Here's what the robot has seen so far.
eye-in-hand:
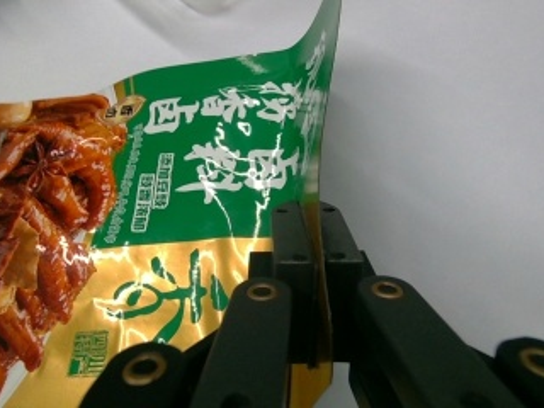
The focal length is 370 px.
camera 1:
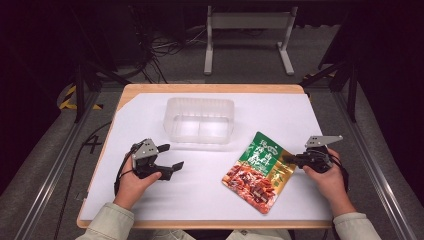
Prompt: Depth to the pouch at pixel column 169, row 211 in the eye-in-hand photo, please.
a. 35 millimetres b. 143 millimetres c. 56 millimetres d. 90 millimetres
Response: b

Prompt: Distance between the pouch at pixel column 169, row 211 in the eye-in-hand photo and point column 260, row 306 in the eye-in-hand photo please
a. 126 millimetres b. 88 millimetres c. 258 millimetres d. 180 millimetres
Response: b

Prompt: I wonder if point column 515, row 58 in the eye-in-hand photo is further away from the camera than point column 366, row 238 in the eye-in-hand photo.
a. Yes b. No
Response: a

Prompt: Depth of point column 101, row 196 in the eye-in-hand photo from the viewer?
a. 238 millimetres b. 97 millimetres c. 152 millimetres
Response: c

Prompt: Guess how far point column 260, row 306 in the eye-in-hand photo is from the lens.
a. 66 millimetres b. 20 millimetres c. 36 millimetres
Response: a

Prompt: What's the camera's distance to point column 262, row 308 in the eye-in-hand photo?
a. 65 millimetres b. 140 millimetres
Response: a

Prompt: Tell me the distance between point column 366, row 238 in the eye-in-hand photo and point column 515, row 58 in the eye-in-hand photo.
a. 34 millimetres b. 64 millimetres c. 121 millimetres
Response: c

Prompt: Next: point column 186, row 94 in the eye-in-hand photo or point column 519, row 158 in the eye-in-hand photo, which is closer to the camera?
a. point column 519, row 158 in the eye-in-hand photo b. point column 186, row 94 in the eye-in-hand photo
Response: a

